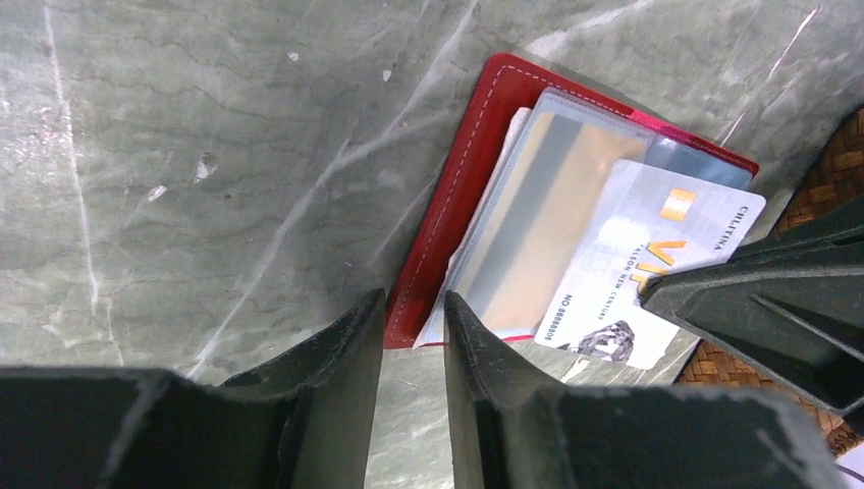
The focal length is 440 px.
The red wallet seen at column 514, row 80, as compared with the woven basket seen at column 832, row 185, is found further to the left in the image.
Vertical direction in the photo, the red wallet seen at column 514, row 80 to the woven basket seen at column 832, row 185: down.
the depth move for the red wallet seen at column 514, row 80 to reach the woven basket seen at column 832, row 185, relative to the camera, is farther
